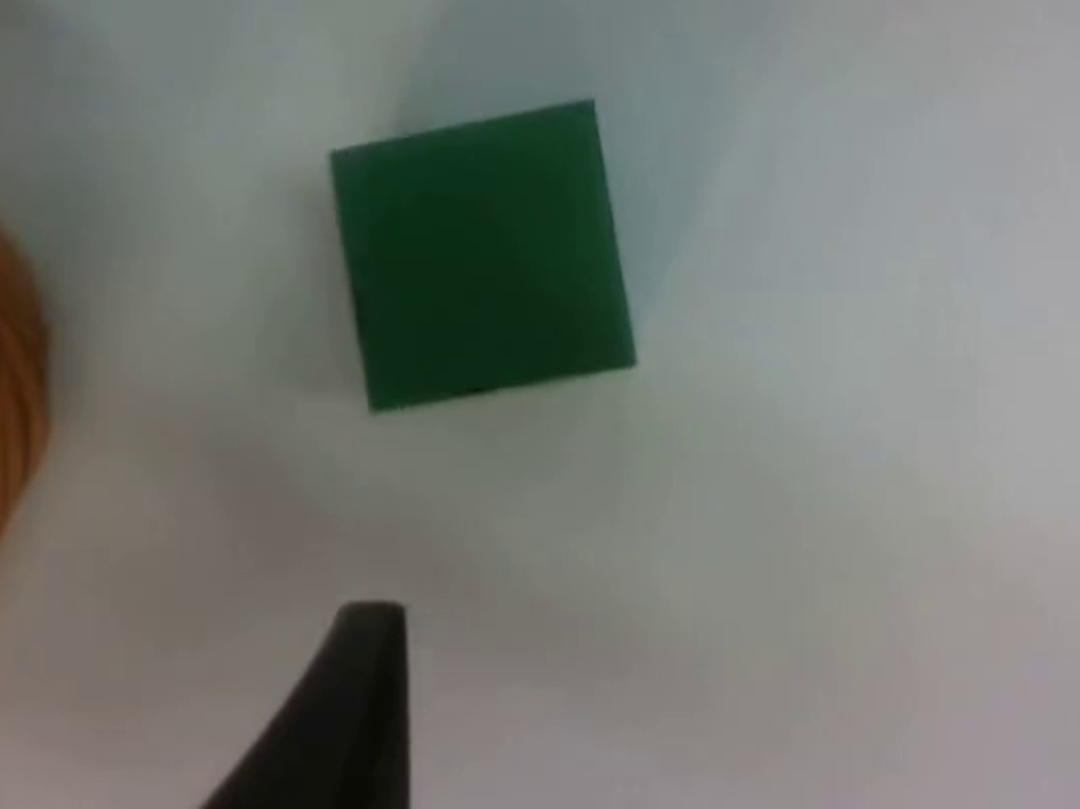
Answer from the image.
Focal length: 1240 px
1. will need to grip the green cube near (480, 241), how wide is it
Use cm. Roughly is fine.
5
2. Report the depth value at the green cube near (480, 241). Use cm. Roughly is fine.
22
